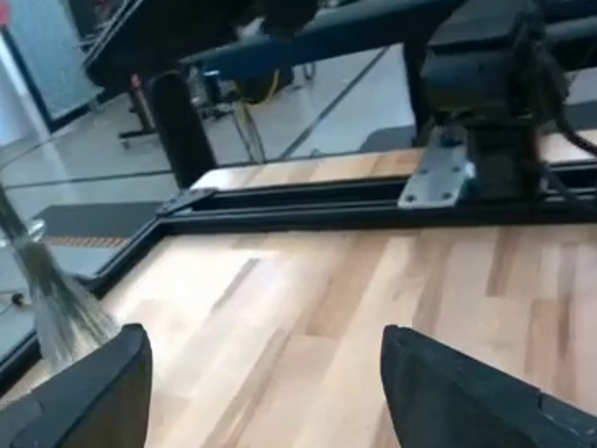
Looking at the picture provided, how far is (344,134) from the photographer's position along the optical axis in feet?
10.154

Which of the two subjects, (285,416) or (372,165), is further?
(372,165)

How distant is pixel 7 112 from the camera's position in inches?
191.62

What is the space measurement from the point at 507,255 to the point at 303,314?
0.532ft

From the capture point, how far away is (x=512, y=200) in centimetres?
46.5

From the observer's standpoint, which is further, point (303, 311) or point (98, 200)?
point (98, 200)

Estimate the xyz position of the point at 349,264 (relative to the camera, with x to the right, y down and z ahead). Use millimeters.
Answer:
(43, 36, 474)

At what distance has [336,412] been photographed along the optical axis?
0.328 metres

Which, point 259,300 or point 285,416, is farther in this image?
point 259,300

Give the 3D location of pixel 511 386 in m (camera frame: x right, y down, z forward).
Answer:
(0.031, 0.024, 0.081)

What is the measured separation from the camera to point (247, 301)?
45.9cm

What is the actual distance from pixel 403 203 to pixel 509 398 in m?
0.427

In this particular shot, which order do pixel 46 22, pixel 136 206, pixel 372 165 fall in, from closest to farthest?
pixel 372 165 → pixel 136 206 → pixel 46 22

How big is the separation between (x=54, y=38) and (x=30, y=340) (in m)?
5.079

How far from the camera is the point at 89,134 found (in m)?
5.059

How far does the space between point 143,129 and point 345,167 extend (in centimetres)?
419.2

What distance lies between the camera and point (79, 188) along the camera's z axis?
3.807m

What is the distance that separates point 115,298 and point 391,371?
46.8 centimetres

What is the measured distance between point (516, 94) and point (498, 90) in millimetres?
18

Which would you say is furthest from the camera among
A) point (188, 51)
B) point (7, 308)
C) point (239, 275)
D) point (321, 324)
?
point (7, 308)

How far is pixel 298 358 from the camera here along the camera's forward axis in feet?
1.247

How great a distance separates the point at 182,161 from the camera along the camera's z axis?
1.496m

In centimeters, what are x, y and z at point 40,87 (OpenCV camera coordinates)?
(-244.1, -130.0, 478.2)
